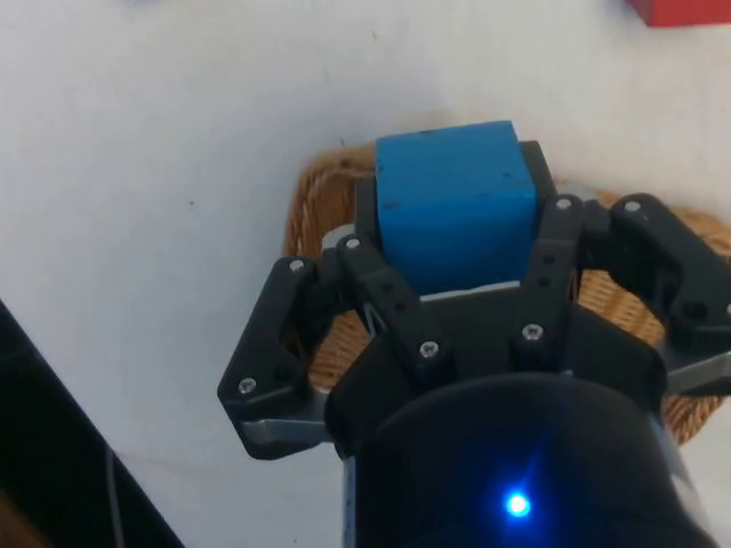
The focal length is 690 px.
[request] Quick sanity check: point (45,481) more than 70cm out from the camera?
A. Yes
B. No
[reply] A. Yes
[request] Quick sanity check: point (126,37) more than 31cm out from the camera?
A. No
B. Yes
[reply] B. Yes
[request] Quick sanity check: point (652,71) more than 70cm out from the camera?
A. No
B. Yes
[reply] A. No
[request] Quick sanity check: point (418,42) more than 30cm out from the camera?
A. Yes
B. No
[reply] A. Yes
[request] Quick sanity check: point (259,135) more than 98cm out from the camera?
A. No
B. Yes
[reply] A. No
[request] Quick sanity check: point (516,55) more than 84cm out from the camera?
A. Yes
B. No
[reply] B. No
